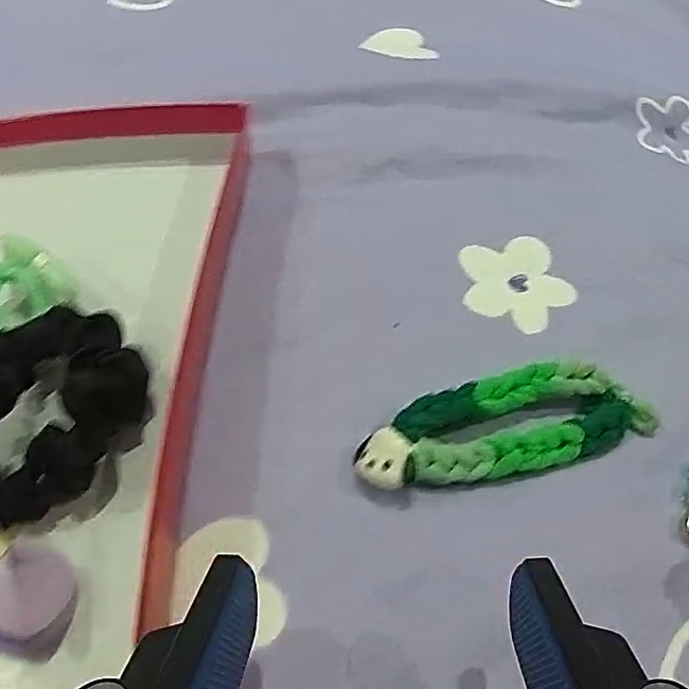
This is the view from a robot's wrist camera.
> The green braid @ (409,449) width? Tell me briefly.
Just about 0.031 m.
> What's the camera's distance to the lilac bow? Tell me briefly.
It's roughly 0.142 m from the lens.
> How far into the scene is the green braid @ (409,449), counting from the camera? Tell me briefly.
Its depth is about 0.179 m.
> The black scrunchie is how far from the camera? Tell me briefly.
0.172 m from the camera.
